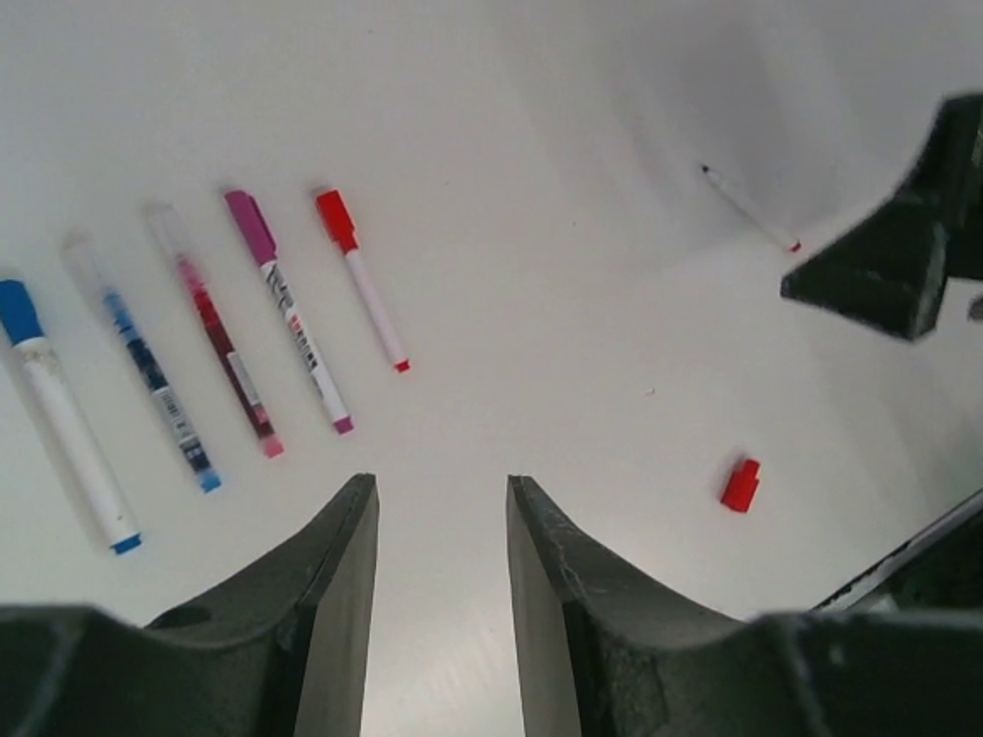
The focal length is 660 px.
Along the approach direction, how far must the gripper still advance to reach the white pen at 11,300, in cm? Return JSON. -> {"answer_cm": 16.3}
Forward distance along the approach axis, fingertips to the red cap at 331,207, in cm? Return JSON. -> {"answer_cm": 23.5}
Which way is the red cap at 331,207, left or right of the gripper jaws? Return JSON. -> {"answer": "left"}
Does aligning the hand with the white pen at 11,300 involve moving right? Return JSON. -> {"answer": false}
